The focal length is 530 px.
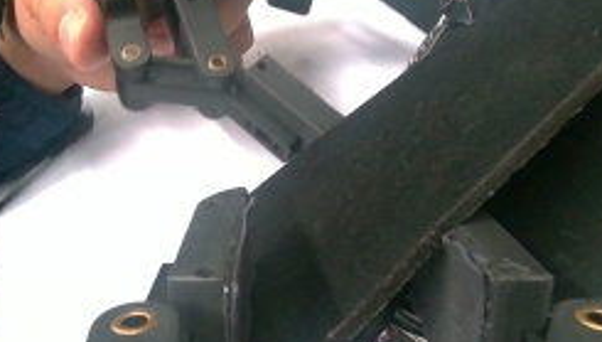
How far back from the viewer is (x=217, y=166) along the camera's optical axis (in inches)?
8.38

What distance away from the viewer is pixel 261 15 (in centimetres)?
27.7

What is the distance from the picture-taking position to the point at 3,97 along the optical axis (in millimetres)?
238

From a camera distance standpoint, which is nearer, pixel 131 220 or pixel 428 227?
pixel 428 227

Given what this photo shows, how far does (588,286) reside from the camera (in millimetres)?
86

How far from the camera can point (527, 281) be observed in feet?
0.221

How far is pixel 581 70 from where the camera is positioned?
8.4cm

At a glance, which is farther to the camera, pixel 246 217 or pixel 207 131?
pixel 207 131

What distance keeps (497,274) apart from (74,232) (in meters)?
0.203

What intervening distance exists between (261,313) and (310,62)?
159 mm

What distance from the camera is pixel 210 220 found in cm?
8.8

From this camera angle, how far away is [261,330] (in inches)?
3.33

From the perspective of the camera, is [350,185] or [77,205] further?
[77,205]

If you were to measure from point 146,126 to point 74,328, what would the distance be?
107 millimetres

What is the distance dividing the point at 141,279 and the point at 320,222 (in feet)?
0.379

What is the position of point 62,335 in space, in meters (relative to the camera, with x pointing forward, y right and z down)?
(0.188, -0.087, 0.060)

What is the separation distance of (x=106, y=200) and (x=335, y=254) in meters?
0.172

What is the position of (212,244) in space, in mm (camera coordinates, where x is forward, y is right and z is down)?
(80, -13, 11)

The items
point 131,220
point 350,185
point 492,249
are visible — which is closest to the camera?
point 492,249

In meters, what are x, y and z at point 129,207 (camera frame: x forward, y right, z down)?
(0.222, -0.073, 0.016)

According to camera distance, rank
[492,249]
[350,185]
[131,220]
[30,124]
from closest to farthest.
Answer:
[492,249]
[350,185]
[131,220]
[30,124]

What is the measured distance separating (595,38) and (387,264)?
49mm

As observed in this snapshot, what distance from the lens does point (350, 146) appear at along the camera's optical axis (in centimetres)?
10.9
